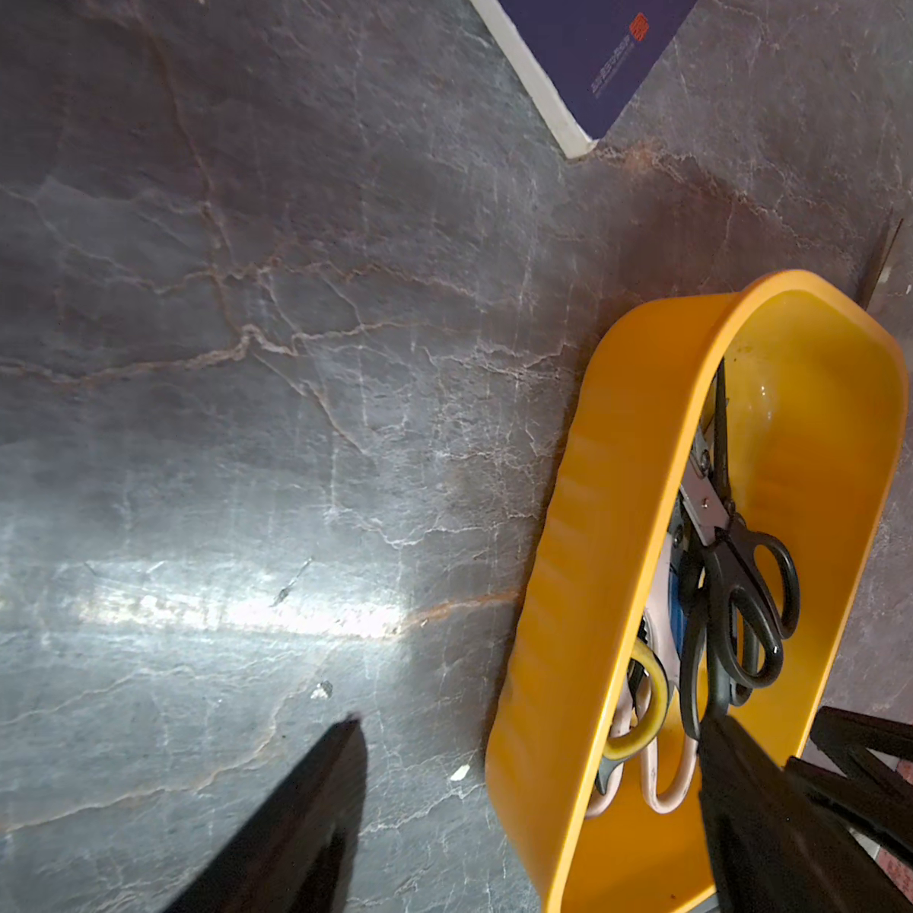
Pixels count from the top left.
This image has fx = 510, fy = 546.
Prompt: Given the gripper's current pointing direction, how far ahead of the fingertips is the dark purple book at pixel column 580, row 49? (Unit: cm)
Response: 12.9

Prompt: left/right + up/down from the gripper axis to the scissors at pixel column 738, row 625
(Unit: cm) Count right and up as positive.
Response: (9.9, -9.3)

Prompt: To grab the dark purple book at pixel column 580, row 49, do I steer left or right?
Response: right

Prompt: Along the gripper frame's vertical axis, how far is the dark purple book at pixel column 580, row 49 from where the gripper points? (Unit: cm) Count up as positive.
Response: 12.0

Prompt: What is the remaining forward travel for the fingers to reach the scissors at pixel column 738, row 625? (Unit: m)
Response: 0.122

